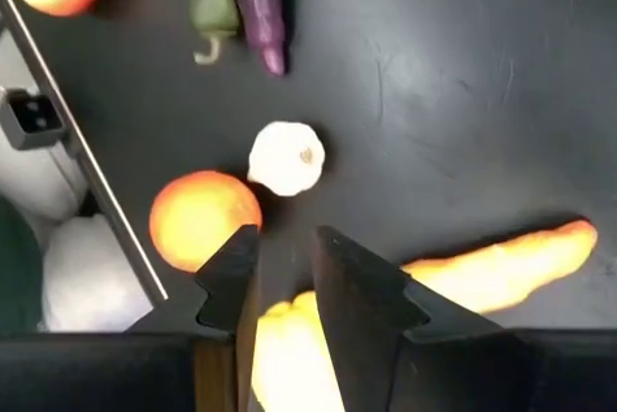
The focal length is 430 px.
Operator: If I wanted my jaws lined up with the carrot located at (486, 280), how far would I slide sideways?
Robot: 10.7 cm to the right
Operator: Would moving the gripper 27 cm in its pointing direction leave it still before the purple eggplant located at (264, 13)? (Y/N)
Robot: N
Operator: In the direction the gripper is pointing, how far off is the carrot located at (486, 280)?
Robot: 8.7 cm
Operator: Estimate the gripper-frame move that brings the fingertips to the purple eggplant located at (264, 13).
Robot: 0.5 cm to the left, 5.8 cm up, 17.9 cm forward
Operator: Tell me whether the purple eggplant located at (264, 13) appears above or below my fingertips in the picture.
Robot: above
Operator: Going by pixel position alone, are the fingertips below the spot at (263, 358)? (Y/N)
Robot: N
